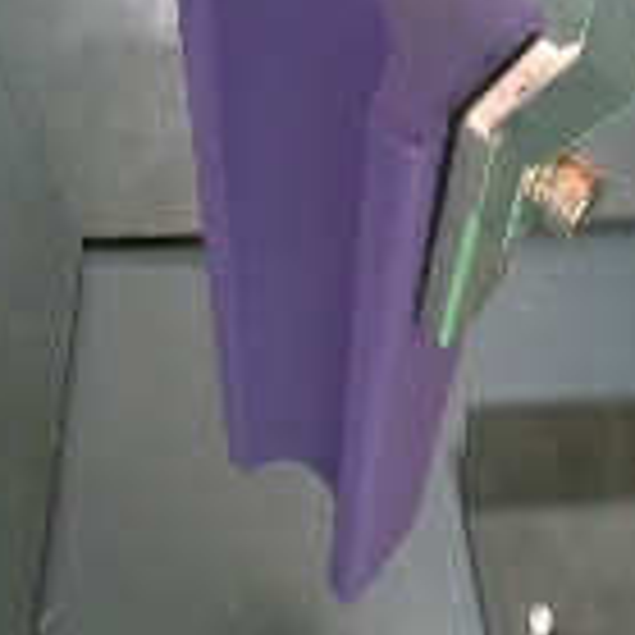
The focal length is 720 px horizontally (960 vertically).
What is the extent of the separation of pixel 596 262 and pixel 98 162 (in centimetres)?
31.0

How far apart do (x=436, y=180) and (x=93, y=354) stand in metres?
0.317

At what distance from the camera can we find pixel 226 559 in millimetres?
343

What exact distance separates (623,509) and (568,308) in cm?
10.5

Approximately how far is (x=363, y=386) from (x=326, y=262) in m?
0.047

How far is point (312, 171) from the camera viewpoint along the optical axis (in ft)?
0.569

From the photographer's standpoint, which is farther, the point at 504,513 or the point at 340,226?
the point at 504,513

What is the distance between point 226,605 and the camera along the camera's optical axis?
1.088 ft

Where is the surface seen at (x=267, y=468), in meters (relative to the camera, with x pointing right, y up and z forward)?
(-0.026, -0.058, 0.368)

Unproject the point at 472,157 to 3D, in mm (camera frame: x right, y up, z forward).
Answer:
(23, 18, 108)

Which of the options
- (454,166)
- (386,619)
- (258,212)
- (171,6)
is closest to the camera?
(454,166)

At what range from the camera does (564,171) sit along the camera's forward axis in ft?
0.356

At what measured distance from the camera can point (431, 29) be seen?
122 mm

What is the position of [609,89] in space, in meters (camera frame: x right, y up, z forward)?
(0.040, 0.023, 0.099)

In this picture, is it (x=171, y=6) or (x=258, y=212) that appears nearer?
(x=258, y=212)

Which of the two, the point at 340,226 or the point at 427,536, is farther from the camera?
the point at 427,536

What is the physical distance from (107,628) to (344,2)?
0.260m

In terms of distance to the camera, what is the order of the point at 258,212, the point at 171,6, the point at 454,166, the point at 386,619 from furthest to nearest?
the point at 171,6 → the point at 386,619 → the point at 258,212 → the point at 454,166

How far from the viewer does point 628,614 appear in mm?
336

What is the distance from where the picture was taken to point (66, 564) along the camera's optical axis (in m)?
0.335

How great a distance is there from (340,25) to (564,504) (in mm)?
275

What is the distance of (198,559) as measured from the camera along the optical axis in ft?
1.121

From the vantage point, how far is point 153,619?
326 mm
